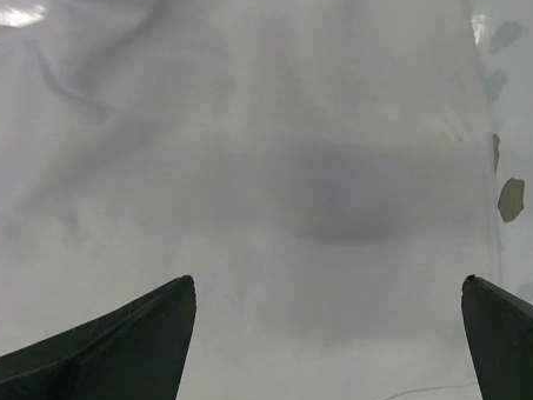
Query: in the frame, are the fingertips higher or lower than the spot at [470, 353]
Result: Higher.
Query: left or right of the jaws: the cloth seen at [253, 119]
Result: left
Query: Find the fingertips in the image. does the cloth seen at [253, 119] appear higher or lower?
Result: Higher.
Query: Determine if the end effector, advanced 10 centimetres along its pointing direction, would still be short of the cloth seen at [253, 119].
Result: No.
